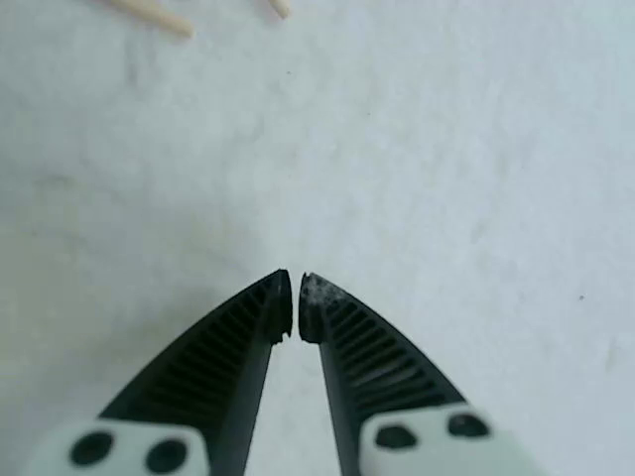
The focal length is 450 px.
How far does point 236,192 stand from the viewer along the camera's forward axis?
0.170m

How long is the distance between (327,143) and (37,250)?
0.111 metres

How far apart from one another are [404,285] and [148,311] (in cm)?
10.7

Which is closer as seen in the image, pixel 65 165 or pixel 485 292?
pixel 65 165

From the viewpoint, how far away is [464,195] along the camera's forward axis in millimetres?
213

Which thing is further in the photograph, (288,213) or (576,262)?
(576,262)

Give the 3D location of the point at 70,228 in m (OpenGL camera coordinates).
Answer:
(-0.084, 0.003, -0.149)

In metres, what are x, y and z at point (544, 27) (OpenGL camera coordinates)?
(0.112, 0.109, -0.230)

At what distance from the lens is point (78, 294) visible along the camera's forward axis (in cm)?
15.0

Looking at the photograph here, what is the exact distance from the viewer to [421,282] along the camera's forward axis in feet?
0.670

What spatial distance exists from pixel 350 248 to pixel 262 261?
0.127ft

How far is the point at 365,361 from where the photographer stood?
9.9 centimetres

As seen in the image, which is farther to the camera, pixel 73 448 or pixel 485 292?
pixel 485 292

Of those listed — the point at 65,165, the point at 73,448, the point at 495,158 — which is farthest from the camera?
the point at 495,158

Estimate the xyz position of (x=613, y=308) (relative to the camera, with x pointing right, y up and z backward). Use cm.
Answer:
(16.5, -4.0, -25.7)

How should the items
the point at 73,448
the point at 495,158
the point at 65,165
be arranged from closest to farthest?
the point at 73,448
the point at 65,165
the point at 495,158

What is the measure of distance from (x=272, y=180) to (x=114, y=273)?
6.5 centimetres

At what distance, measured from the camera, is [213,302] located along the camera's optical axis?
0.545ft

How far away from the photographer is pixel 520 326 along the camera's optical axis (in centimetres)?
23.0

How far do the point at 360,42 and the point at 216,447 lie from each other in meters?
0.166

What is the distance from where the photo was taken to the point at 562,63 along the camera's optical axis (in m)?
0.236

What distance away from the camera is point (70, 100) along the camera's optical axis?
0.487ft

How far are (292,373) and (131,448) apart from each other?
0.363 feet
